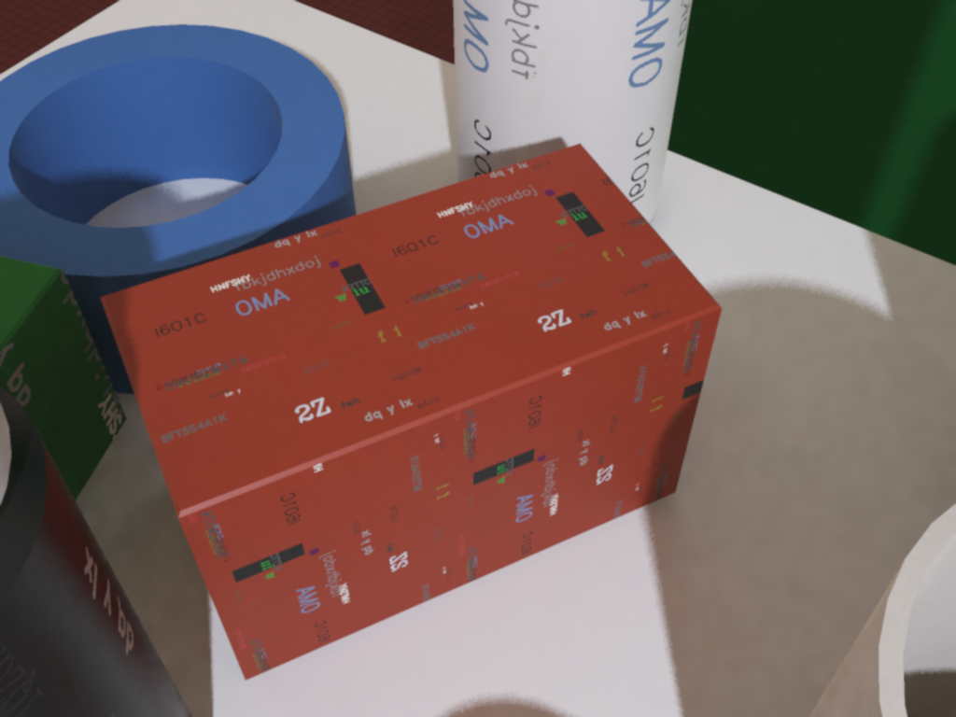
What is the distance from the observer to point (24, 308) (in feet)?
0.797

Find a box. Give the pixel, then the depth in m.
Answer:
(414, 396), 0.210 m

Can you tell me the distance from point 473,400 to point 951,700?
0.369ft

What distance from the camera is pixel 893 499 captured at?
28.0 centimetres

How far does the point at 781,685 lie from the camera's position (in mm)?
248

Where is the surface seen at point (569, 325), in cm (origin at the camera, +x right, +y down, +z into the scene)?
(1.9, -0.7, 22.2)

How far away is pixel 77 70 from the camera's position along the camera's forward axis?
32.2cm

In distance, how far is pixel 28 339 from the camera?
24.5 cm

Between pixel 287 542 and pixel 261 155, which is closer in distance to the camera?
pixel 287 542

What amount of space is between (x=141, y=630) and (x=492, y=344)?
86 mm

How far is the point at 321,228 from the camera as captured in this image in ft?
0.791

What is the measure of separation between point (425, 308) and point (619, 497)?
0.255 feet

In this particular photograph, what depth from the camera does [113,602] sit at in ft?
0.557

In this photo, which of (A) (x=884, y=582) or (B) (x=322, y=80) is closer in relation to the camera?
(A) (x=884, y=582)

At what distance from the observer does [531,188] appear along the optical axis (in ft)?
0.819

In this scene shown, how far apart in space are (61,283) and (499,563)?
12.5 cm

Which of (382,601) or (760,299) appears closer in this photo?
(382,601)

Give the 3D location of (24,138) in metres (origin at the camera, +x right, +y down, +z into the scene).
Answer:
(-0.131, -0.064, 0.309)
